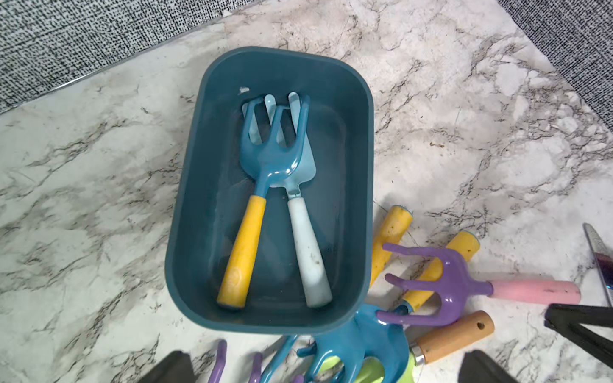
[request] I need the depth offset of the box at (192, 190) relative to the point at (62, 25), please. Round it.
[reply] Approx. -6 cm.
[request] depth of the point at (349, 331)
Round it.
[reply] Approx. 26 cm.
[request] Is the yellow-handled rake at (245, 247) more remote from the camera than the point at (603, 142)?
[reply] Nope.
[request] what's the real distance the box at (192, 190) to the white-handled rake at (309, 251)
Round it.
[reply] Approx. 11 cm.
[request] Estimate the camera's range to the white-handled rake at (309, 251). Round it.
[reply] Approx. 27 cm.
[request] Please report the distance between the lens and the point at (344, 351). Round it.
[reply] Approx. 26 cm.
